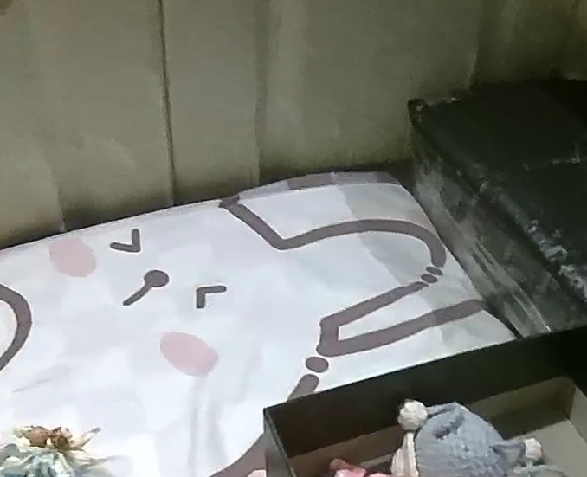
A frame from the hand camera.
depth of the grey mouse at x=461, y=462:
30 cm.
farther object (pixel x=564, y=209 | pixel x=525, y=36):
Pixel x=525, y=36.
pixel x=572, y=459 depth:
35 cm.
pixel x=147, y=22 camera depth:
44 cm.
